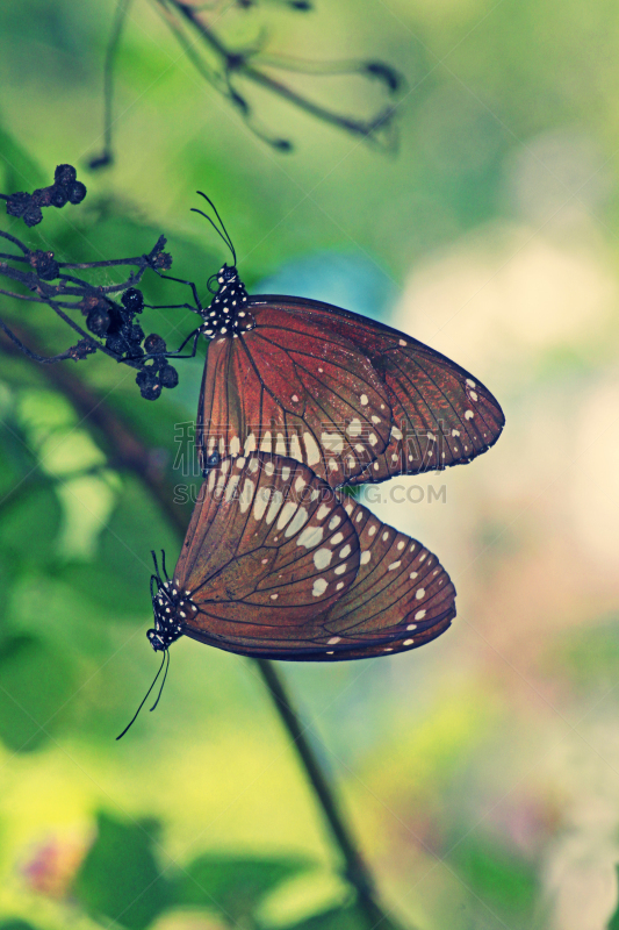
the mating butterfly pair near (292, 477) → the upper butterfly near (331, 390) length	2 cm
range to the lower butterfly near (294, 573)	12 cm
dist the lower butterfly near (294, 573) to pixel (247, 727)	4 cm
